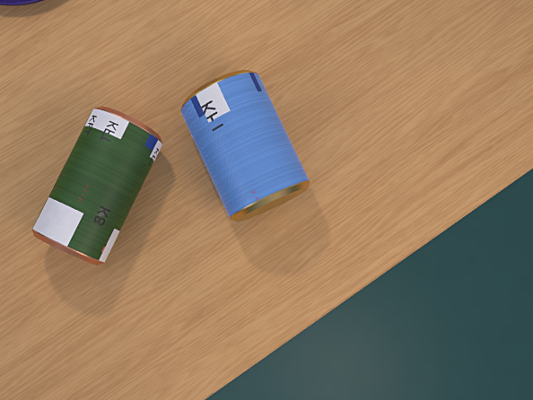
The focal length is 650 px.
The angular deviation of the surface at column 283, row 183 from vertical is 72 degrees.
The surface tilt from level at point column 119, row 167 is 29 degrees.
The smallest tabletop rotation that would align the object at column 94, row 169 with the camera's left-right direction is 65 degrees.
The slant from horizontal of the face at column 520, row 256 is 0 degrees.
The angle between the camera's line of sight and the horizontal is 81 degrees.
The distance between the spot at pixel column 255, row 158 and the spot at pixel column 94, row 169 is 13 cm.
